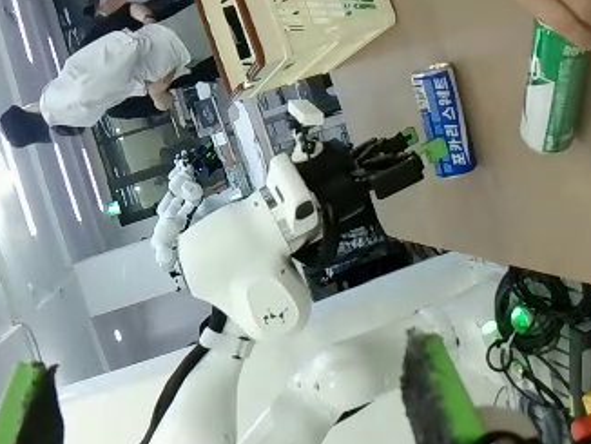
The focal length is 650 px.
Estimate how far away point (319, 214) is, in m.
0.739
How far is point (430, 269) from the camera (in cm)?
221.9
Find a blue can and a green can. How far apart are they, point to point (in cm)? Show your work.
Blue can: at (435, 89), depth ≈ 75.3 cm
Green can: at (557, 71), depth ≈ 49.8 cm
Gap in the image plane ≈ 3.7 cm
Depth gap = 75.3 − 49.8 = 25.5 cm
Distance = √(gap in the image plane² + depth gap²) = √(3.7² + 25.5²) = 25.8 cm
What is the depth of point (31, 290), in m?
4.465
